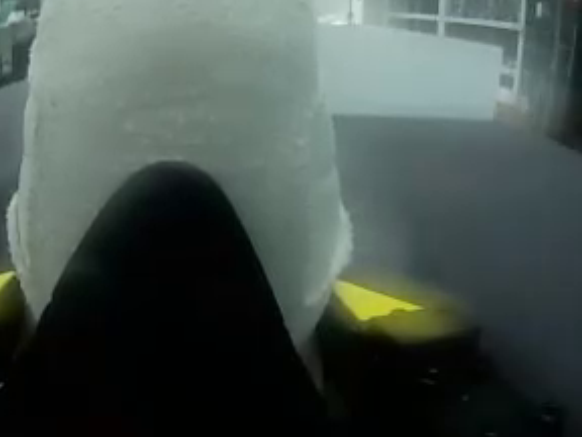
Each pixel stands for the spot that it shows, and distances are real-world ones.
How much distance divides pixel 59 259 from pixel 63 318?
0.052 feet

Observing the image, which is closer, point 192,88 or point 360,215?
point 192,88

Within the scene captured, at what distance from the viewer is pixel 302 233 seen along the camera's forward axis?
9.5 centimetres

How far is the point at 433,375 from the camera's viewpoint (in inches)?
2.92

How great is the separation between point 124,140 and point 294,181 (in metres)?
0.035

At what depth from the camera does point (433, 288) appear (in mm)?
178

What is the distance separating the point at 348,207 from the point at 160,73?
0.183 m

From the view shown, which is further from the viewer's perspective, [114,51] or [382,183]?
[382,183]

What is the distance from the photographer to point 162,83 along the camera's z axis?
0.071 m

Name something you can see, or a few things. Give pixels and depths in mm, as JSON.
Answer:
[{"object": "shoe", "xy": [174, 67], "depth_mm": 71}]

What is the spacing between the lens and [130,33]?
6.7cm

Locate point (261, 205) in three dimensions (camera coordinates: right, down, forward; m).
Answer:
(-0.006, -0.003, 0.085)

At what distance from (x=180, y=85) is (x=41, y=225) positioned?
4.0 cm

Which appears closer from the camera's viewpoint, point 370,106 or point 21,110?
point 21,110

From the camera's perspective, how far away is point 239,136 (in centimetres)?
7.8

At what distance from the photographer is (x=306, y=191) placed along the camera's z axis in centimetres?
9.2

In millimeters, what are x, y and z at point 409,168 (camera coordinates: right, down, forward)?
(91, -34, 317)

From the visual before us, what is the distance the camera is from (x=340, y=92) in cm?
44.4
